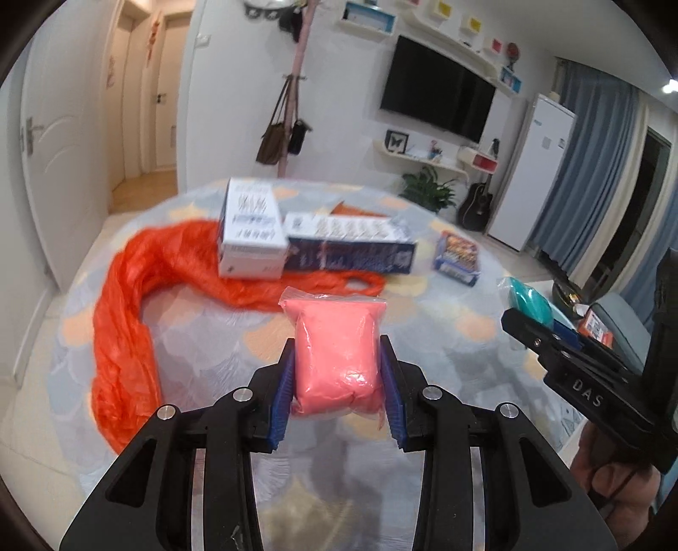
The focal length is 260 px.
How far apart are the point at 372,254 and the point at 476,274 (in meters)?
0.143

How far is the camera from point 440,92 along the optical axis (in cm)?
147.8

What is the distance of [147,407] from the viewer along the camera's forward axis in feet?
0.312

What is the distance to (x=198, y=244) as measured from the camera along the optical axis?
0.205 metres

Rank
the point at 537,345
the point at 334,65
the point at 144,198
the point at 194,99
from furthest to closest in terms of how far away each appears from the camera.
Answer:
the point at 144,198 > the point at 334,65 > the point at 194,99 > the point at 537,345

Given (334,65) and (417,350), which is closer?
(417,350)

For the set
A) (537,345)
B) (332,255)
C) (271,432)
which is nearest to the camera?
(271,432)

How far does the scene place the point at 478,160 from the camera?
6.270ft

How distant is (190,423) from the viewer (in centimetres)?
6.5

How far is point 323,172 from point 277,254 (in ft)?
5.604

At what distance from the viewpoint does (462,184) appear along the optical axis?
2196 mm

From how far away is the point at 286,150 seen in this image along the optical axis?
4.385 ft

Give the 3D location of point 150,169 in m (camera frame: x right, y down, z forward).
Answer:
(-2.228, -1.316, 2.285)

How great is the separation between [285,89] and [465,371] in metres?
1.514

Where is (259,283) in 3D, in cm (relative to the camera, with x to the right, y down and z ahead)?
(-6.7, 0.2, 21.4)

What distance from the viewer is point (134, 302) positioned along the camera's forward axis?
0.158m

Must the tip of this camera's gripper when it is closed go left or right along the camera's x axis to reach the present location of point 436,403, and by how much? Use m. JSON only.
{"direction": "right", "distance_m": 0.030}

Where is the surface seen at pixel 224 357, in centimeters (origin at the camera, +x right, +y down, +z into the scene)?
(-8.3, 5.6, 17.2)

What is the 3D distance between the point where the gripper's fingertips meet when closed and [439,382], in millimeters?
111

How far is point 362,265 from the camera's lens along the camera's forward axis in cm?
25.4

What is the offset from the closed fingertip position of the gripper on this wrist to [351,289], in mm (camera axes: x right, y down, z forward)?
(12, -27, 115)

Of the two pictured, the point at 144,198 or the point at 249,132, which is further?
the point at 144,198

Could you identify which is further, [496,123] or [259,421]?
[496,123]

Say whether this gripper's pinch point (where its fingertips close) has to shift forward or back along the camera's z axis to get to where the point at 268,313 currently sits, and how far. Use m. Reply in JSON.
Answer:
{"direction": "forward", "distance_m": 0.082}

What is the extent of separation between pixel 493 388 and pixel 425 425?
0.175m

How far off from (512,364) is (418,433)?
218 millimetres

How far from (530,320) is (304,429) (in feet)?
0.545
